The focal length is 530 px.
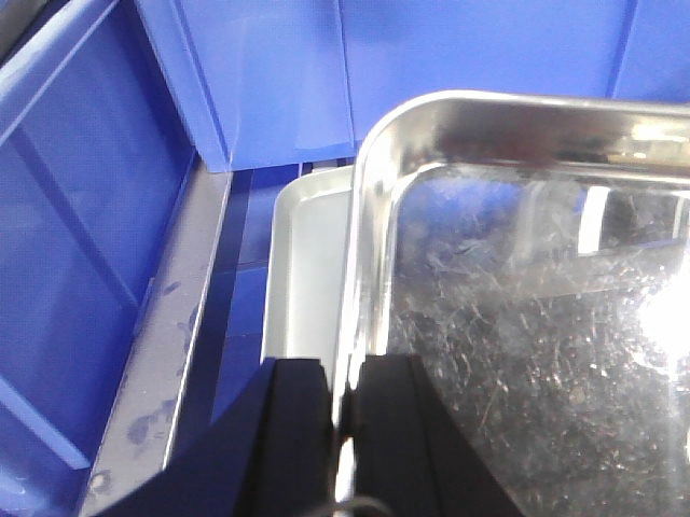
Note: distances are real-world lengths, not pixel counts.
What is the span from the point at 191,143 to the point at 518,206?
0.317m

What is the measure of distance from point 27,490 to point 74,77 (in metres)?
0.201

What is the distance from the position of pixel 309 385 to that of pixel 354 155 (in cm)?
31.4

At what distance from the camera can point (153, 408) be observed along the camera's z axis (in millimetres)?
271

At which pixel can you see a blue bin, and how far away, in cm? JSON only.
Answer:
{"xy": [98, 215], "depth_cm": 29.8}

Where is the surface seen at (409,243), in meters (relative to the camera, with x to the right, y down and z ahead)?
(0.022, 0.003, 0.159)

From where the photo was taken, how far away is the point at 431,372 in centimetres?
18.6

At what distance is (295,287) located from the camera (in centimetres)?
33.2

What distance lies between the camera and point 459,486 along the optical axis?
0.071m

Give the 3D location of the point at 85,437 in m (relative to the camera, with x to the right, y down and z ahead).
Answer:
(-0.121, 0.099, 0.261)

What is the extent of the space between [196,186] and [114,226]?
98 mm

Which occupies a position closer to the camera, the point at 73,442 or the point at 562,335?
the point at 562,335

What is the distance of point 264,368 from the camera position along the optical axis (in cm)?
10.7

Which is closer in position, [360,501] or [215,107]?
[360,501]

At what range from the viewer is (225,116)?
14.70 inches

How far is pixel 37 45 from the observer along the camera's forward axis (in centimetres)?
24.7

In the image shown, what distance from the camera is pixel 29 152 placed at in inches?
9.53

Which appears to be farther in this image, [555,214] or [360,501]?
[555,214]
